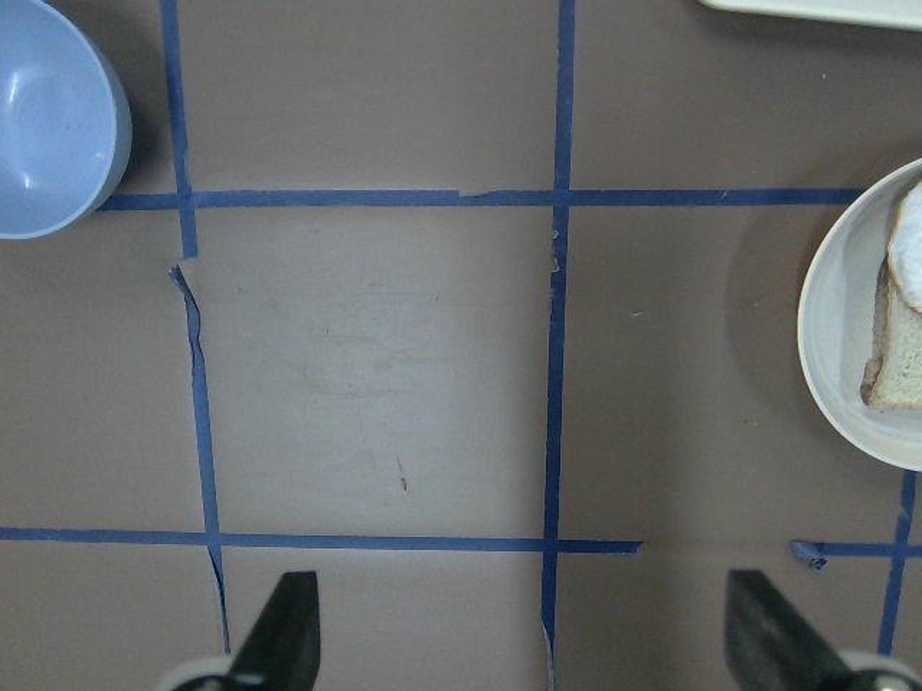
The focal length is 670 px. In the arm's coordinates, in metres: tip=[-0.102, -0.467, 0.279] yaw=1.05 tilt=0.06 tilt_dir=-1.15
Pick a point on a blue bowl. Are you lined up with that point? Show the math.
Blue bowl: pixel (51, 124)
Where the gripper would land: (501, 365)
Gap right in the image ≈ -0.279 m
Gap up in the image ≈ 0.158 m
Image right, in the arm's axes = (cos(yaw), sin(yaw)) = (cos(1.05), sin(1.05)) = (0.498, 0.867)
Image up, in the arm's axes = (-sin(yaw), cos(yaw)) = (-0.867, 0.498)
Move = gap right × image right + gap up × image up = -0.279 × (0.498, 0.867) + 0.158 × (-0.867, 0.498) = (-0.276, -0.163) m
Goal = tip + move = (-0.102, -0.467) + (-0.276, -0.163) = (-0.378, -0.630) m
Distance to move = √((-0.276)² + (-0.163)²) = 0.321 m
Lined up (within 0.02 m)? 0.321 ≥ 0.02, so no
